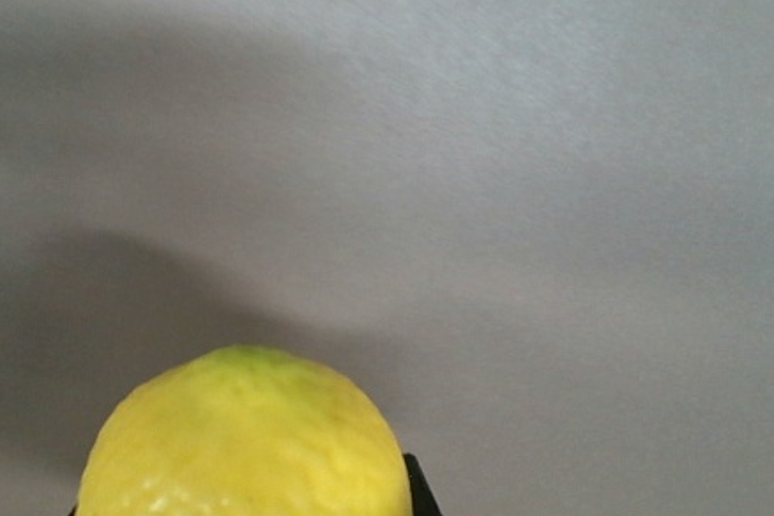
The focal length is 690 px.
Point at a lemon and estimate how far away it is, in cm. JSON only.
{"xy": [244, 513], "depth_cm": 9.6}
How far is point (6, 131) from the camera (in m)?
0.180
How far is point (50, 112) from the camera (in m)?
0.179
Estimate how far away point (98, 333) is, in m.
0.196
